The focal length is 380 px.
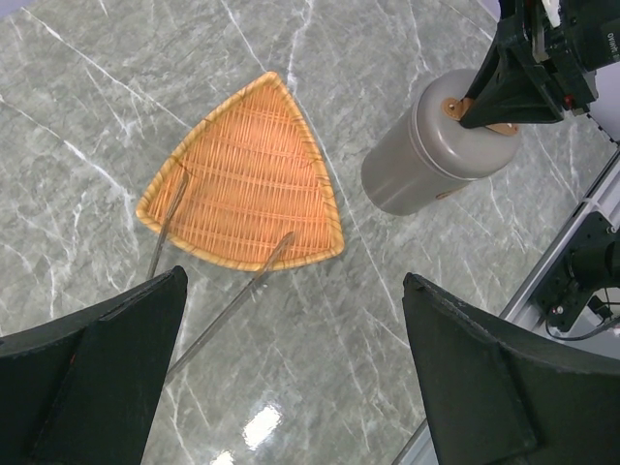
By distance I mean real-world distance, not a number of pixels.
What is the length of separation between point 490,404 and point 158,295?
0.098m

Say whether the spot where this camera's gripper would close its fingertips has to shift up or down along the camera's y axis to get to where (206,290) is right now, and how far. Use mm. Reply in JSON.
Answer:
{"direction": "down", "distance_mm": 46}

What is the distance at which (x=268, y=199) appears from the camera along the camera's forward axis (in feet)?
1.529

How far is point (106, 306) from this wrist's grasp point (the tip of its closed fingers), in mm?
68

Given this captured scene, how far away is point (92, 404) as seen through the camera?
0.086 m

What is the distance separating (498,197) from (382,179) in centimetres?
21.8

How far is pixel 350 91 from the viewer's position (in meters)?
0.537

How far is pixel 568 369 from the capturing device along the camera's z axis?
0.057 m

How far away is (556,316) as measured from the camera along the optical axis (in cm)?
52.6

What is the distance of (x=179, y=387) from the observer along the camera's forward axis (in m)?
0.408

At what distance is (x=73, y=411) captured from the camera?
0.260ft

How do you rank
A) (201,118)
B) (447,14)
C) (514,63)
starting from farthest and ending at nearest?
(447,14) > (201,118) > (514,63)

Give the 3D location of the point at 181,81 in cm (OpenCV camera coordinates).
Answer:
(-16.2, -19.6, 48.2)

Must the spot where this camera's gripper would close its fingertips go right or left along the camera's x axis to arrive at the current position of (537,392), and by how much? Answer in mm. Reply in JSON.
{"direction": "right", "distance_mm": 43}

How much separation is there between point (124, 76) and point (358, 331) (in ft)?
1.407

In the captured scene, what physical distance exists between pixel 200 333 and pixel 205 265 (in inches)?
3.01

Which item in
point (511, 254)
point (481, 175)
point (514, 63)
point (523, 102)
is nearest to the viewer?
point (514, 63)

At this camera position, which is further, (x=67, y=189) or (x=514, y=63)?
(x=67, y=189)

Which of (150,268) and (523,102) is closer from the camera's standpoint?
(523,102)

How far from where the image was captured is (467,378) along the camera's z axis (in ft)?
0.289

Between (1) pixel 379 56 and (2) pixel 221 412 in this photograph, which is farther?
(1) pixel 379 56

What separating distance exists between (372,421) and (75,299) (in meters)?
0.362

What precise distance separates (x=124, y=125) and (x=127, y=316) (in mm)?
421

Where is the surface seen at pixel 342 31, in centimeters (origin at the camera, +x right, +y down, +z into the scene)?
(5.0, -30.0, 55.6)

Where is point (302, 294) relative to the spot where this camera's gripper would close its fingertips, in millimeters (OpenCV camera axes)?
(-1, 55, 310)

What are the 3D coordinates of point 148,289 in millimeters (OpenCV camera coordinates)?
(-50, 17, 118)

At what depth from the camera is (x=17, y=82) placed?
435 millimetres
